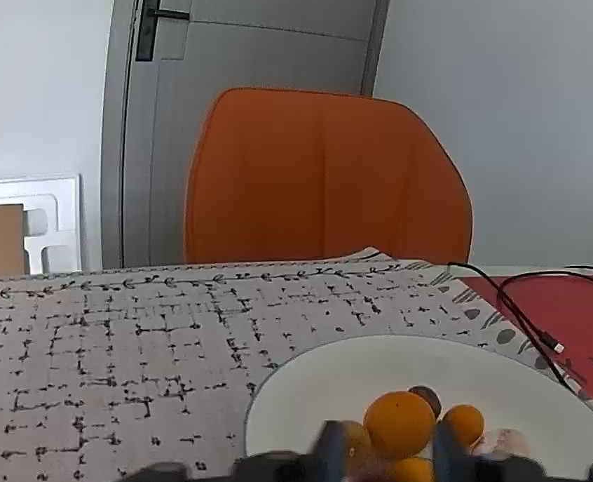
What's the z-distance of the spot at pixel (362, 298) from the camera?
A: 45.7 cm B: 29.9 cm
A

In this picture, how far from the camera is the spot at pixel (161, 341)?
A: 18.5 cm B: 36.9 cm
B

Which is nearer to the camera, would you say: the spot at pixel (41, 205) or the patterned cloth located at (46, 346)?
A: the patterned cloth located at (46, 346) B: the spot at pixel (41, 205)
A

Tell me whether the spot at pixel (433, 290) is closer to the camera than the spot at pixel (474, 74).
A: No B: Yes
B

The spot at pixel (543, 191): how much farther than the spot at pixel (183, 445)?
A: 77.6 cm B: 40.4 cm
A

Between the spot at pixel (474, 74) and the patterned cloth located at (46, 346), what's the distance?
A: 122.6 cm B: 215.1 cm
A

